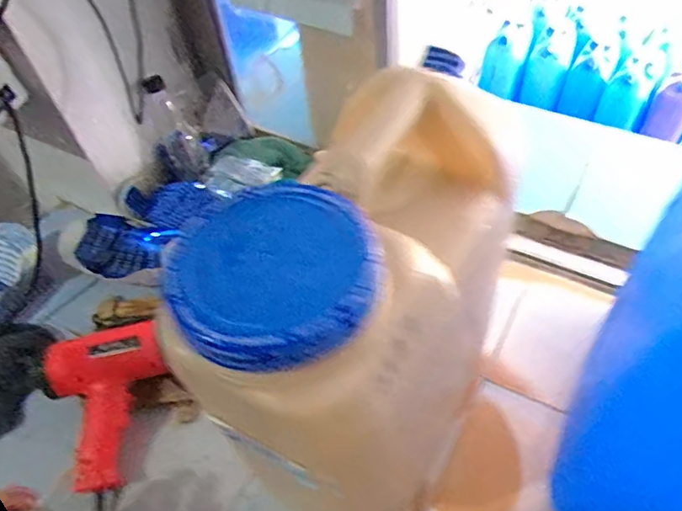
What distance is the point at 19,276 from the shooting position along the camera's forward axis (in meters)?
0.861

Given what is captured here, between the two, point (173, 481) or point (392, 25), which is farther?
point (392, 25)

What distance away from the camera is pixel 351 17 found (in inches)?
30.13

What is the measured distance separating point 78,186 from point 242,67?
379 millimetres

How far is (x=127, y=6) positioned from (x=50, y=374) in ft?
1.533

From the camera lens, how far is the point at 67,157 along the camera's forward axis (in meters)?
0.947

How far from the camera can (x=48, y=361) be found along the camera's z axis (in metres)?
0.674

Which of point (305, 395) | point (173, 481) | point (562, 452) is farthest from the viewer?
point (173, 481)

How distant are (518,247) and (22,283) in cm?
79.2

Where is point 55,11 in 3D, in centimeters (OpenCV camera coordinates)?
(-35.5, -30.5, 69.6)

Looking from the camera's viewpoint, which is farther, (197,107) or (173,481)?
(197,107)

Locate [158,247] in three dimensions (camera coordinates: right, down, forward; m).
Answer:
(-0.296, -0.012, 0.886)

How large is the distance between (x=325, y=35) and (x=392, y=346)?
0.688 m

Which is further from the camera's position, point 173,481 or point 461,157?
point 173,481

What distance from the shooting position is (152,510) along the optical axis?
2.099 ft

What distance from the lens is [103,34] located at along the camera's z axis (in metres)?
0.773

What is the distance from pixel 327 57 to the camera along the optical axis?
90.5cm

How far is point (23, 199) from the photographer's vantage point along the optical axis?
1.108 metres

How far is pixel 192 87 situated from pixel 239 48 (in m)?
0.105

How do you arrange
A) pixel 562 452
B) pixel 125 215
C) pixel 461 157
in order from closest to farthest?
pixel 461 157 → pixel 562 452 → pixel 125 215

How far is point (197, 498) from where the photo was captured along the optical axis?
642mm

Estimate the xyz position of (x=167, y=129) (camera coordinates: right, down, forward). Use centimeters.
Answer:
(-29.9, -21.9, 95.0)

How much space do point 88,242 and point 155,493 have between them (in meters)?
0.424
